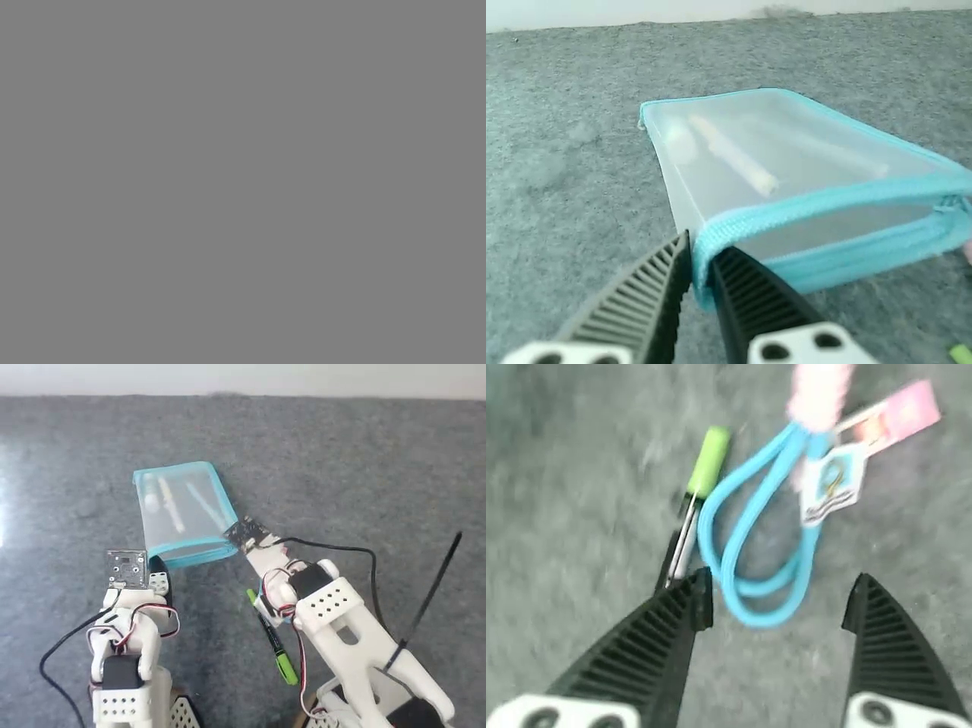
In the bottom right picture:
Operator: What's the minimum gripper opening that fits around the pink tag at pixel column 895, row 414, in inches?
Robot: 0.7
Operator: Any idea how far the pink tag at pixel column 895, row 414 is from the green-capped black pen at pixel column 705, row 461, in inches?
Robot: 3.0
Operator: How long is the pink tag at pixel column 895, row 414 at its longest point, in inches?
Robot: 1.3
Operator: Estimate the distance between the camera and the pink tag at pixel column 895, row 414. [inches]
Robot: 6.0
